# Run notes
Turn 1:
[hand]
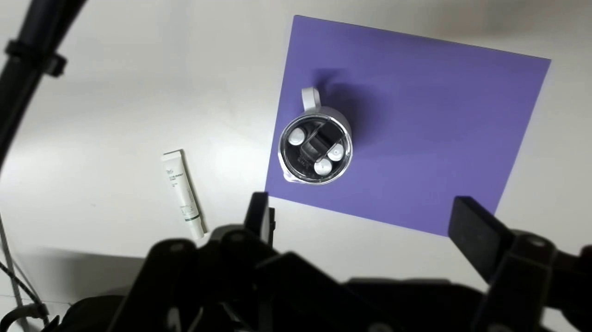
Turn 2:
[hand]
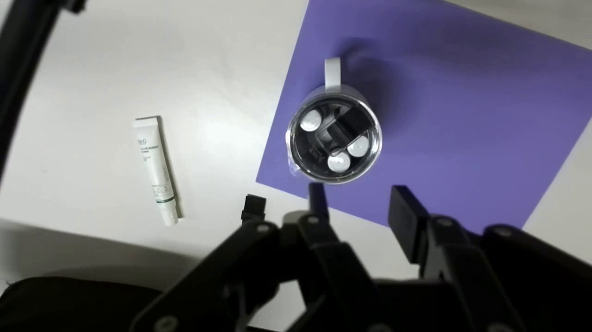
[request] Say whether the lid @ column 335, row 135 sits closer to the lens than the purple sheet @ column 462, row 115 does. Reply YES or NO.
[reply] YES
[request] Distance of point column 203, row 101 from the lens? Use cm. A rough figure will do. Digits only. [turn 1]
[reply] 50
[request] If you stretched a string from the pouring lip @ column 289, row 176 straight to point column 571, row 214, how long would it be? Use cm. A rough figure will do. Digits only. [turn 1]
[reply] 39
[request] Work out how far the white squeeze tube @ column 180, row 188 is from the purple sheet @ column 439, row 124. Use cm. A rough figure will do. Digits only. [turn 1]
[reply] 39
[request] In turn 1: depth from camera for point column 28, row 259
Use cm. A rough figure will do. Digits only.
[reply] 62
